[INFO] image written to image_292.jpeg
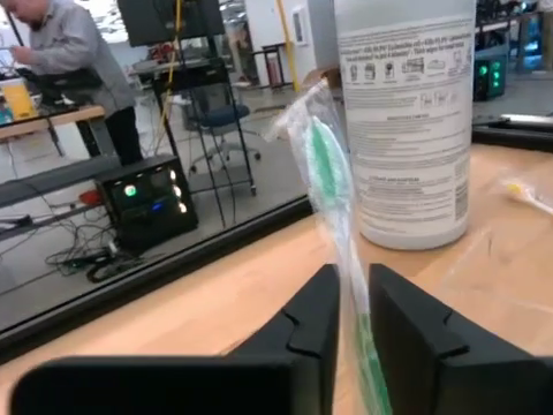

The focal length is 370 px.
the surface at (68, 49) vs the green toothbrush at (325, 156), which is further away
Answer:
the surface at (68, 49)
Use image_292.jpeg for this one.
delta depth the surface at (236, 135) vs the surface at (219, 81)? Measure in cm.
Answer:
139 centimetres
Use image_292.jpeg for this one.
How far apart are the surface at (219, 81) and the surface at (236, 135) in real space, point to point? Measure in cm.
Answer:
140 centimetres
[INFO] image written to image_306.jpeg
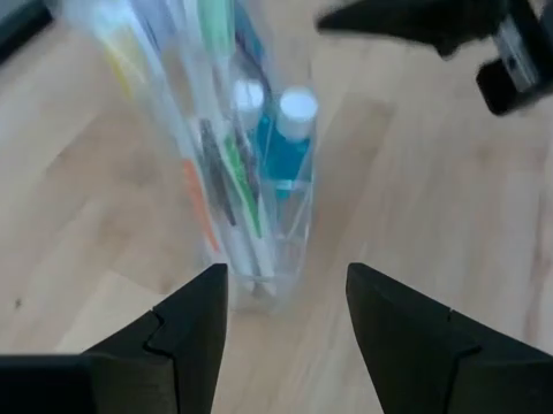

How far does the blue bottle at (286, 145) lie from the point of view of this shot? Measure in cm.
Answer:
23 centimetres
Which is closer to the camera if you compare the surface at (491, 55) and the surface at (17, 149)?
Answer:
the surface at (17, 149)
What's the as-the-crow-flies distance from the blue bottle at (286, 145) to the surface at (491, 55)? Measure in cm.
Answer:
31 centimetres
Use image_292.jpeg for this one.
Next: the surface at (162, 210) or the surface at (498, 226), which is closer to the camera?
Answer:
the surface at (498, 226)
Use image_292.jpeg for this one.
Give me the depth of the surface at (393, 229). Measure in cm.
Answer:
31 centimetres
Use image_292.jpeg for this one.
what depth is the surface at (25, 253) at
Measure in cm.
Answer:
266 centimetres
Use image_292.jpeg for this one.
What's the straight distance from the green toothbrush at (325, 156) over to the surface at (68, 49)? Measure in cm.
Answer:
250 centimetres
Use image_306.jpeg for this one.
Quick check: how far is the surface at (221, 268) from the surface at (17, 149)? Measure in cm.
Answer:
28 centimetres
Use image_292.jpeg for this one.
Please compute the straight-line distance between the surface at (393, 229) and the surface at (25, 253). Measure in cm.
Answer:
295 centimetres
